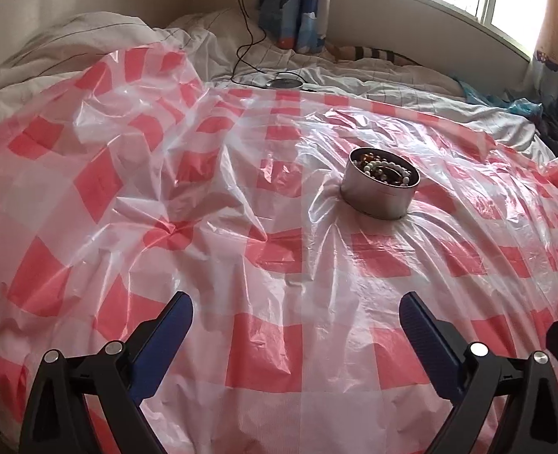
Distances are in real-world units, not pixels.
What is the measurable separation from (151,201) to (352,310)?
0.24 meters

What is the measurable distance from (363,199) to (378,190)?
2.3cm

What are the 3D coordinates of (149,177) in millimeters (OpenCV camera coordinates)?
(-148, -56, 264)

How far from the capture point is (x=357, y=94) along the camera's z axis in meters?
0.67

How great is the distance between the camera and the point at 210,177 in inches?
11.31

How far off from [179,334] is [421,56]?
129.1 cm

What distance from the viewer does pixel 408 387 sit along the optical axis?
14.4 centimetres

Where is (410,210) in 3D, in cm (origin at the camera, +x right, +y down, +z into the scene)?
(16.9, -2.1, 30.3)

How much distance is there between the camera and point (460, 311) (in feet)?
0.64

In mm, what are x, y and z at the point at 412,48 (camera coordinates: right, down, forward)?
(582, -793, 824)

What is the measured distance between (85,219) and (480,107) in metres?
1.09

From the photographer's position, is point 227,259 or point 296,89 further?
point 296,89

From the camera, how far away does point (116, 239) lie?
20.2 centimetres

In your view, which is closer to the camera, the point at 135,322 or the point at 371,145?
the point at 135,322

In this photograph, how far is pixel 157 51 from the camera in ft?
1.08

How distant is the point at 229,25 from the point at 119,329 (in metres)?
0.88

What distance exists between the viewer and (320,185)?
315 mm

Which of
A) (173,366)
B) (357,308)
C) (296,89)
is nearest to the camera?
(173,366)

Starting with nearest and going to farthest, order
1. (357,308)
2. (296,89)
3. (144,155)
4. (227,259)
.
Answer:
(357,308)
(227,259)
(144,155)
(296,89)

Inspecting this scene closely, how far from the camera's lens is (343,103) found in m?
0.52

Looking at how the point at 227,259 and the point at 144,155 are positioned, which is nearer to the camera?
the point at 227,259

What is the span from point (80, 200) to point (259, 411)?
21.5 centimetres

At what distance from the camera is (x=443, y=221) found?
0.941ft
